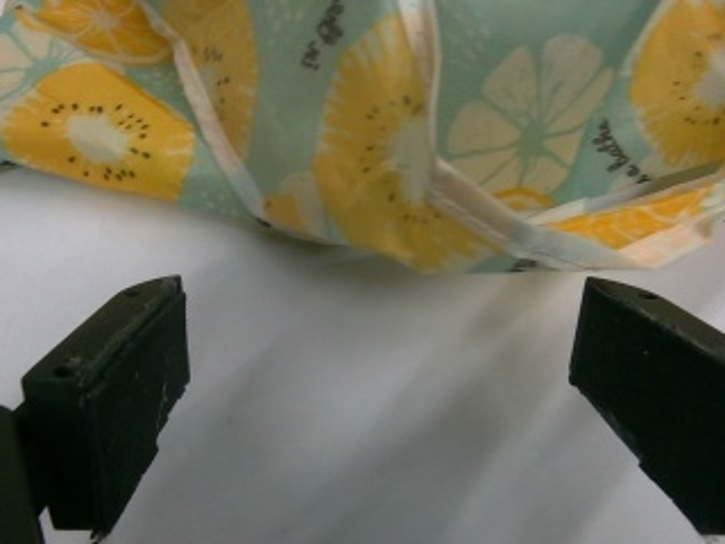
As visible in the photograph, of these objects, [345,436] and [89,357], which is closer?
[89,357]

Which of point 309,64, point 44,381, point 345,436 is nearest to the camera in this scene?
point 44,381

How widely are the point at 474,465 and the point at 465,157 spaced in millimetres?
72

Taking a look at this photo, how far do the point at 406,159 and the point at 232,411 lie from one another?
0.074m

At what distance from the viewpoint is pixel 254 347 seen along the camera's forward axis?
0.124 metres

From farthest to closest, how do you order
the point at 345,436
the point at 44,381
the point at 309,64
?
the point at 345,436 → the point at 309,64 → the point at 44,381

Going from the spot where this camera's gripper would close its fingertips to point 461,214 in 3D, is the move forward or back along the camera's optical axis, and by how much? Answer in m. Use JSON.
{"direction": "back", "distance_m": 0.036}

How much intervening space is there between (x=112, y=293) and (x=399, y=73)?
0.092 m

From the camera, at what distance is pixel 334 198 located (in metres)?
0.095

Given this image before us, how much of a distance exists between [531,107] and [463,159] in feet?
0.057

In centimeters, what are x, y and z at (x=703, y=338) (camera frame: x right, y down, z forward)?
(4.9, 1.0, 7.3)

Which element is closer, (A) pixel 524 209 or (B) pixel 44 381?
(B) pixel 44 381

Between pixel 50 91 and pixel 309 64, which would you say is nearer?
pixel 309 64

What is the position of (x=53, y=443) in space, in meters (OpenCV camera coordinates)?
(-0.041, 0.022, 0.062)

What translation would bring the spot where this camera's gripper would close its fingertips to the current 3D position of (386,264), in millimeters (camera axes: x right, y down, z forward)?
(3, -10, 22)

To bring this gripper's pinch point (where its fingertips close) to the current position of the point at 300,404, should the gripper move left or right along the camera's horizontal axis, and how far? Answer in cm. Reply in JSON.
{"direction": "left", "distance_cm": 1.9}

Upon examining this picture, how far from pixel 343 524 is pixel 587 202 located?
104mm

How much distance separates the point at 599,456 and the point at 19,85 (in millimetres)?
173

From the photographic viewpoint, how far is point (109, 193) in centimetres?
13.7

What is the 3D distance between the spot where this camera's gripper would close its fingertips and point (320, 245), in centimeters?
3.1

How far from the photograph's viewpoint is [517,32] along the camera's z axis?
0.313ft

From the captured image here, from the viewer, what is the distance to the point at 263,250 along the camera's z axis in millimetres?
135

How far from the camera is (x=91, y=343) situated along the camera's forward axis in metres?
0.068

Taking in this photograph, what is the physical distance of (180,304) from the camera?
0.089 meters

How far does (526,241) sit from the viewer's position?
0.081m

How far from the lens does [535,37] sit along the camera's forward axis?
0.317ft

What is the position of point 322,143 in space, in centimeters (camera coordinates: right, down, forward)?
(-0.8, -2.5, 9.5)
